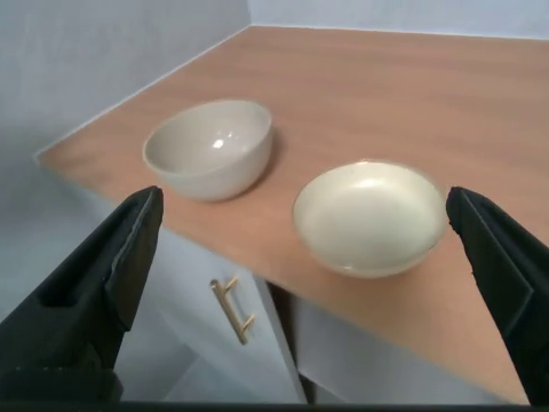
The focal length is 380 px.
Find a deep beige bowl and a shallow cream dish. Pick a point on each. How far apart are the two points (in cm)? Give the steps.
Deep beige bowl: pixel (208, 145), depth ≈ 48.9 cm
Shallow cream dish: pixel (370, 215), depth ≈ 37.0 cm
Offset in the image plane ≈ 20.1 cm
Depth offset = 48.9 − 37.0 = 11.9 cm
Distance = √(offset in the image plane² + depth offset²) = √(20.1² + 11.9²) = 23.4 cm
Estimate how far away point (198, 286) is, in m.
0.568
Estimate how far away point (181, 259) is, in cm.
51.5
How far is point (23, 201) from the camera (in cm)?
62.8
